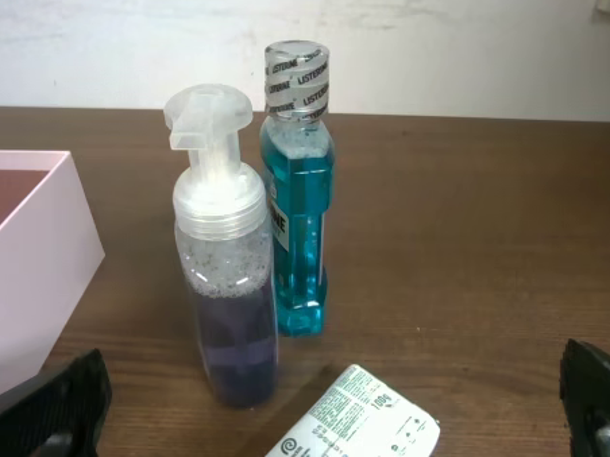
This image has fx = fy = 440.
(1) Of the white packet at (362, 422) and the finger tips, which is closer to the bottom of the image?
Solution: The white packet at (362, 422)
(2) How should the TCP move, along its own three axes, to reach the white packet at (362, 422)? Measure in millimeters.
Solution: Right by 21 mm, down by 105 mm, forward by 75 mm
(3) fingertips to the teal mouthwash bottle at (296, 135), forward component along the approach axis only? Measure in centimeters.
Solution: 13.9 cm
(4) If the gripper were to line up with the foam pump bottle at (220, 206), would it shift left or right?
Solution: Left
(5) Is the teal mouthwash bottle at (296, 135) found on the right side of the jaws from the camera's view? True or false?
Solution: False
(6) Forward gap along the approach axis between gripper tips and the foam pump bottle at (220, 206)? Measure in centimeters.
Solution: 9.4 cm
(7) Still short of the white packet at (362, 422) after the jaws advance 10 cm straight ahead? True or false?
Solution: False
